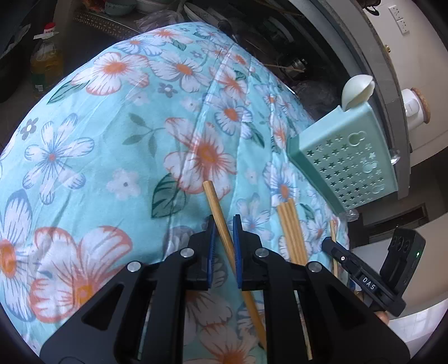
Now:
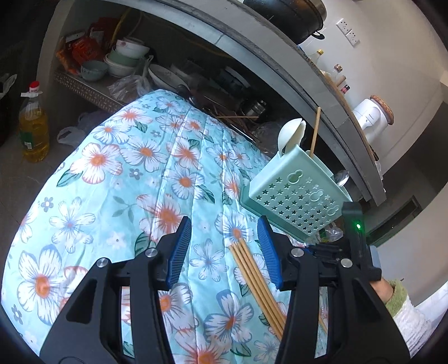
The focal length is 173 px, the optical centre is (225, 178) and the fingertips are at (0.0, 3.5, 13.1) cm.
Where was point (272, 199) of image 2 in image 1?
[324, 158]
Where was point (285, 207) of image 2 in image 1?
[334, 172]
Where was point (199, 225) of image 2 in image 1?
[245, 173]
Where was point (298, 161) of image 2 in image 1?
[365, 121]
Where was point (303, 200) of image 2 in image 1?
[355, 168]
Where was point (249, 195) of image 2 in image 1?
[299, 148]
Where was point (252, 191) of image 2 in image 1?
[305, 144]
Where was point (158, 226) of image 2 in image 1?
[192, 167]
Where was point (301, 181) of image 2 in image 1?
[360, 145]
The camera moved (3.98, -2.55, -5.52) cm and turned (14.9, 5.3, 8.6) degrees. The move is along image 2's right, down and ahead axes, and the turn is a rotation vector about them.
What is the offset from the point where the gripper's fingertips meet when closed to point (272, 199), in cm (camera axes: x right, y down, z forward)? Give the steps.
Same point in image 1: (324, 158)
Lens distortion: too large to triangulate
Depth ≈ 28.9 cm
Right of the camera ≈ 8.2 cm
Down from the camera ≈ 3.6 cm
From the fingertips = (right, down, depth) - fingertips = (8.2, 3.6, 28.9) - (0.0, 3.5, 13.1) = (8.2, 0.1, 15.8) cm
Would closing now pinch that exact spot? no
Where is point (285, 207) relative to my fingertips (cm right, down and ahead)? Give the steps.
Same point in image 1: (334, 172)
Lens distortion: too large to triangulate
Depth ≈ 29.6 cm
Right of the camera ≈ 11.0 cm
Down from the camera ≈ 5.3 cm
From the fingertips = (right, down, depth) - fingertips = (11.0, 5.3, 29.6) - (0.0, 3.5, 13.1) = (11.0, 1.8, 16.5) cm
Would closing now pinch that exact spot? no
